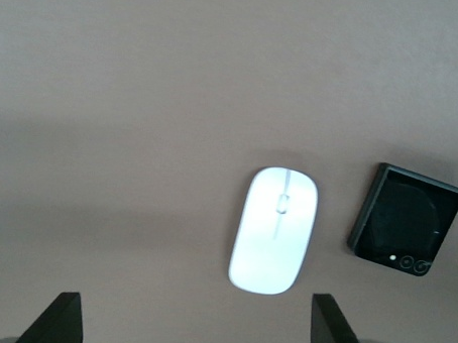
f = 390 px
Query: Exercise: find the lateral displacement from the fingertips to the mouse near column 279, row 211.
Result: 6 cm right
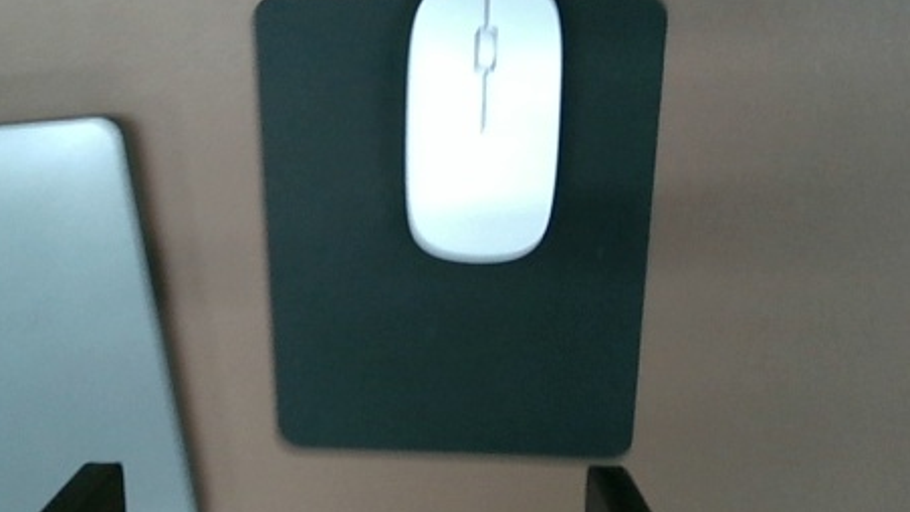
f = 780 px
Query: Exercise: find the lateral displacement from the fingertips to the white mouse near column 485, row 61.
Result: 4 cm right
